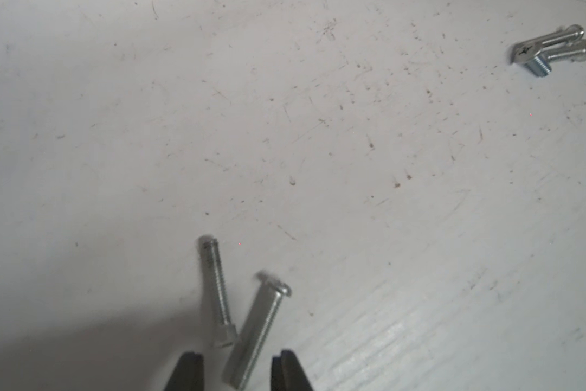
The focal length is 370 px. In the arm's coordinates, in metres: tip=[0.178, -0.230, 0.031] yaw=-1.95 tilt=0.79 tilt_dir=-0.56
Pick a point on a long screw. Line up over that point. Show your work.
Long screw: at (225, 333)
Spot straight below the gripper: (226, 348)
Error right in the image ≈ -0.001 m
Error up in the image ≈ 0.004 m
Image right, in the arm's axes = (cos(yaw), sin(yaw)) = (cos(-1.95), sin(-1.95)) = (-0.370, -0.929)
Image up, in the arm's axes = (-sin(yaw), cos(yaw)) = (0.929, -0.370)
Move = error right * image right + error up * image up = -0.001 * (-0.370, -0.929) + 0.004 * (0.929, -0.370) = (0.004, -0.001) m
Target = tip + move = (0.178, -0.230) + (0.004, -0.001) = (0.182, -0.231) m
Length of the move = sqrt(0.004^2 + (-0.001)^2) = 0.004 m
Already lined up (within 0.02 m)? 0.004 < 0.02, so yes
